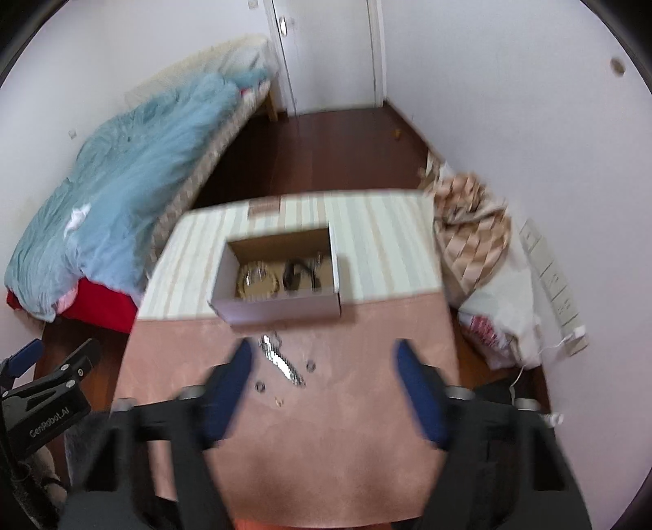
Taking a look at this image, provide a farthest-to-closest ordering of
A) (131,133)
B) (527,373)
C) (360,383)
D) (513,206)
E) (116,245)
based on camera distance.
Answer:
(131,133)
(513,206)
(527,373)
(116,245)
(360,383)

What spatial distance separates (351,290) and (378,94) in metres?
2.389

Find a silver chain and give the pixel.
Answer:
[281,361]

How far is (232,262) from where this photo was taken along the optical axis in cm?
40.6

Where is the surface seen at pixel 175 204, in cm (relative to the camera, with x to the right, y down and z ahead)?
(-44.4, -21.4, 63.0)

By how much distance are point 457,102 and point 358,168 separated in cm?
69.4

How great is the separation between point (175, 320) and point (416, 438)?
42.7cm

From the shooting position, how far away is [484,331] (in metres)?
0.576

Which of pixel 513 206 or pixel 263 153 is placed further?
pixel 263 153

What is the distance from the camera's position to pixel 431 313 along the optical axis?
34.8 cm

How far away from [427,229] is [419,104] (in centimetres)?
137.2

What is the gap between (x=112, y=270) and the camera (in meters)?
0.417

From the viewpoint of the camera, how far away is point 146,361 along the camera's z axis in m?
0.349

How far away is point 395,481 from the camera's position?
223 mm

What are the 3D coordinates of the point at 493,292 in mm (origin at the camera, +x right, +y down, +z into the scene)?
(509, 48, 634)

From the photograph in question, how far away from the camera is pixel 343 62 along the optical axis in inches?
64.59

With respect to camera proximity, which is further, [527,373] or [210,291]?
[527,373]

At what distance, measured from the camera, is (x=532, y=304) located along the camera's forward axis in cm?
55.3
